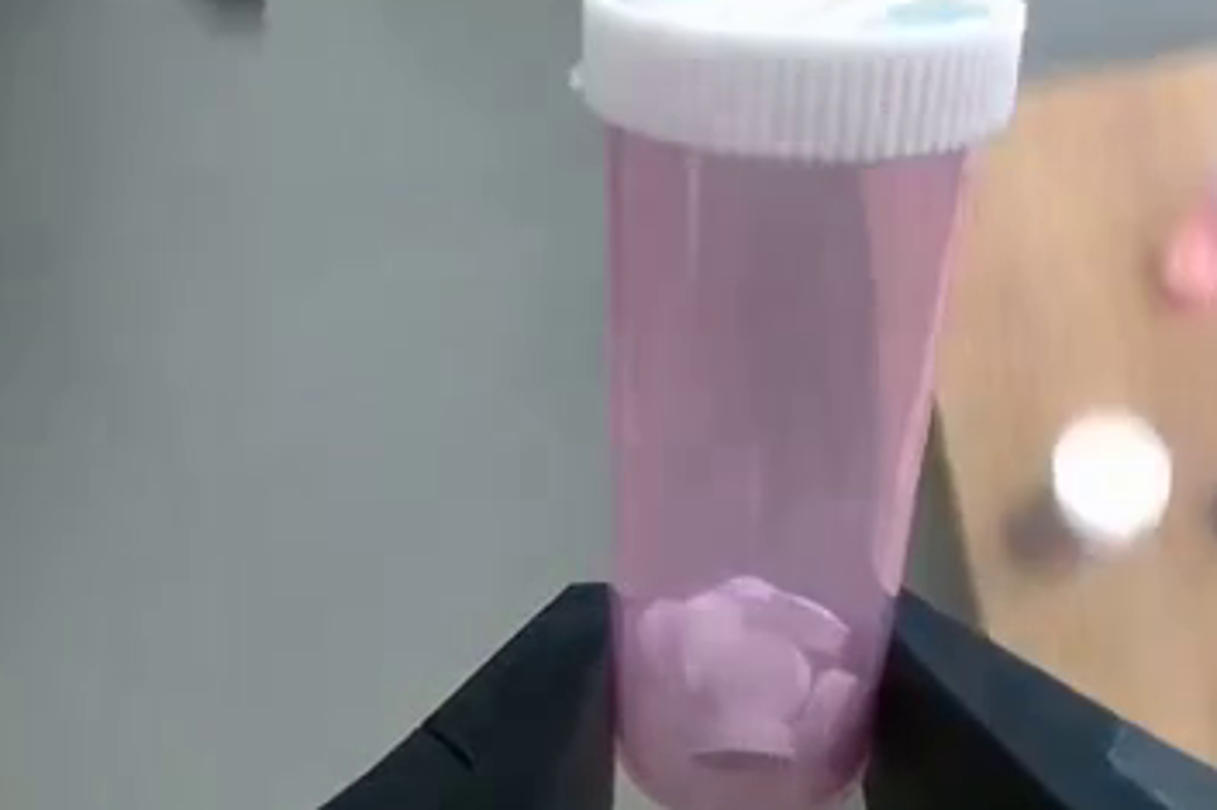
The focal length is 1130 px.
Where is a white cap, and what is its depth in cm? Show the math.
Pixel: (808, 60)
Endpoints: (582, 43), (1016, 74)
Size in the image = sqrt((1016 - 582)^2 + (74 - 43)^2) = 435 px
Physical size ≈ 2.5 cm
Distance = focal length * physical size / size in the image = 1130 * 2.5 / 435 = 6.5 cm
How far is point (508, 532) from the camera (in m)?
0.373
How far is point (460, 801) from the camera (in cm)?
6.5
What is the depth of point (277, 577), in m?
0.375
